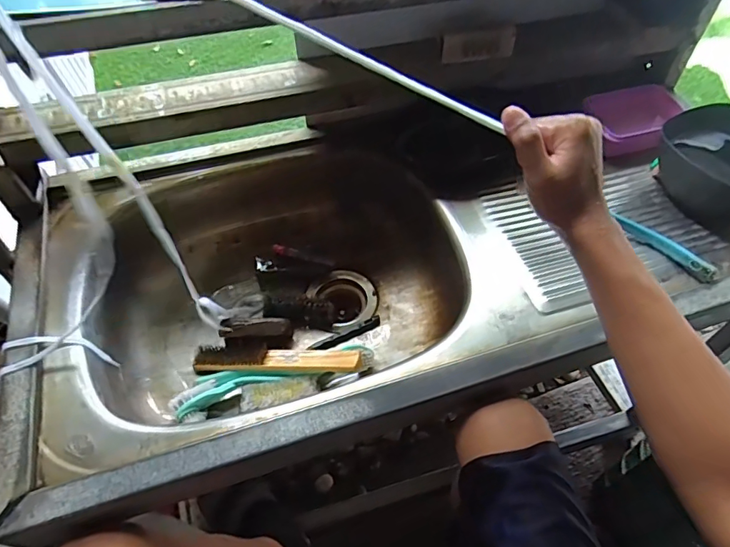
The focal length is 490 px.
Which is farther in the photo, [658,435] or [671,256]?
[671,256]

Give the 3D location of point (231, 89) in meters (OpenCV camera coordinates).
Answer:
(-0.168, -0.234, 0.645)

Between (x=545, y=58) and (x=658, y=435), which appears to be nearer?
(x=658, y=435)

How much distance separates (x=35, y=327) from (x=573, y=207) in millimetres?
580

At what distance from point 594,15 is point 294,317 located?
611 mm

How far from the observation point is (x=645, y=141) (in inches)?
26.42

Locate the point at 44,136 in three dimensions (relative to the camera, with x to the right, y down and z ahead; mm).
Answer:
(-225, -95, 361)

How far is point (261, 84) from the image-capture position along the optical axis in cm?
64.8

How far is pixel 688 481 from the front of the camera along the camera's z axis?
1.135 feet

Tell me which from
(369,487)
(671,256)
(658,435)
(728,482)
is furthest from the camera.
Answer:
(369,487)

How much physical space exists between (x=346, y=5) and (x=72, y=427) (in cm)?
53.6

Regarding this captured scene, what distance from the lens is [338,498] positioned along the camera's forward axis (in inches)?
42.82

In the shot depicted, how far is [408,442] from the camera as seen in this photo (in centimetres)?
113.6

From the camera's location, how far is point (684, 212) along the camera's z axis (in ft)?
2.166

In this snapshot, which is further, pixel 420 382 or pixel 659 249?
pixel 659 249

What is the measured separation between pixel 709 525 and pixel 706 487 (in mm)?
28

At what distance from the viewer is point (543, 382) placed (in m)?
1.227

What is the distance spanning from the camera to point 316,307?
0.693 meters

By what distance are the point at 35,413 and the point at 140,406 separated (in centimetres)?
10.9

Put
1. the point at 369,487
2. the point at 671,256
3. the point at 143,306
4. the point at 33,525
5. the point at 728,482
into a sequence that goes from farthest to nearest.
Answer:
the point at 369,487 > the point at 143,306 > the point at 671,256 > the point at 33,525 > the point at 728,482

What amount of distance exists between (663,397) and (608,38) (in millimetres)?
594

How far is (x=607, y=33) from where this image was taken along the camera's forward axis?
728 millimetres

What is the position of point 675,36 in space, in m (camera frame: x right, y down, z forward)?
(0.467, -0.354, 0.729)
